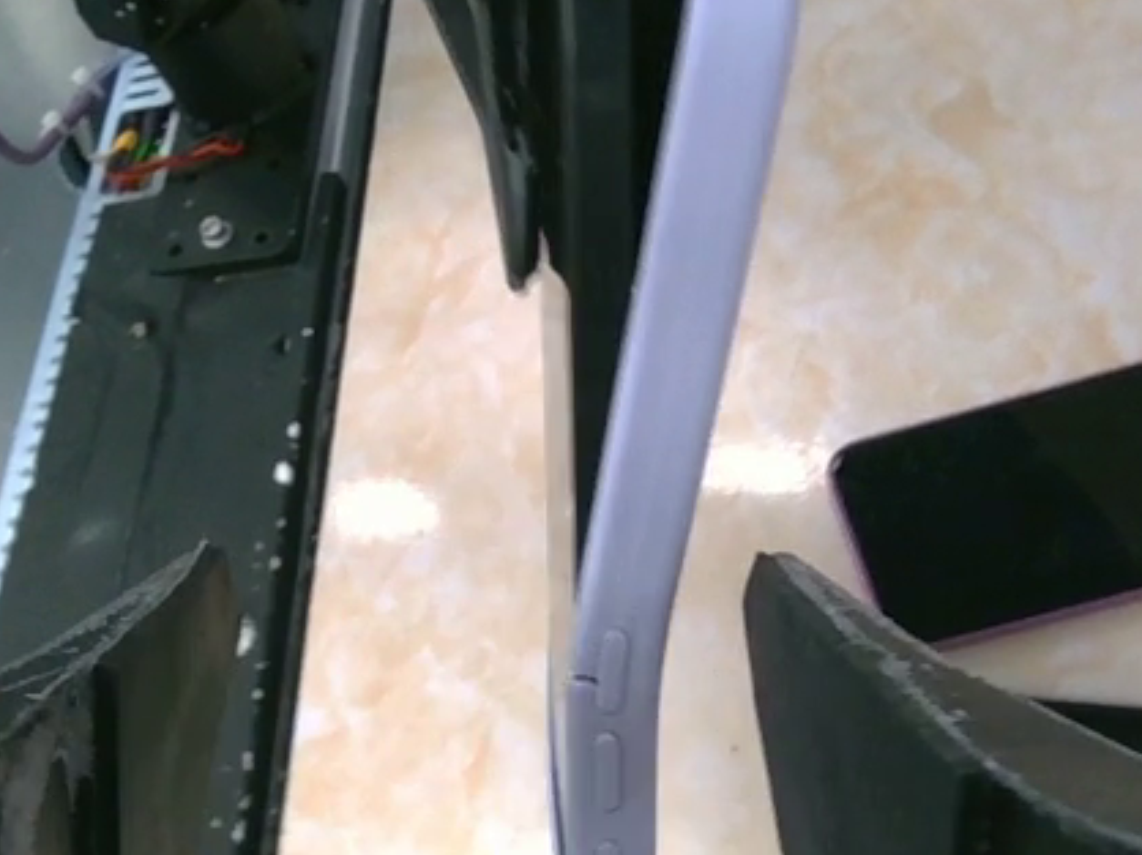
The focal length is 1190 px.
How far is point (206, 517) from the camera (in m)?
0.443
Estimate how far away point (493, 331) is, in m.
0.453
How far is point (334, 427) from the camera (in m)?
0.453
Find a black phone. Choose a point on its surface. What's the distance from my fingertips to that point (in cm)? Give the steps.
Where the fingertips would meet: pixel (490, 584), depth ≈ 14.9 cm
Black phone: pixel (1129, 482), depth ≈ 35.3 cm
Forward = object depth − fingertip depth = 35.3 − 14.9 = 20.4 cm
Right of the fingertips ≈ 18.7 cm
Down from the fingertips ≈ -0.2 cm
Distance = √(forward² + right² + down²) = √(20.4² + 18.7² + (-0.2)²) = 27.7 cm
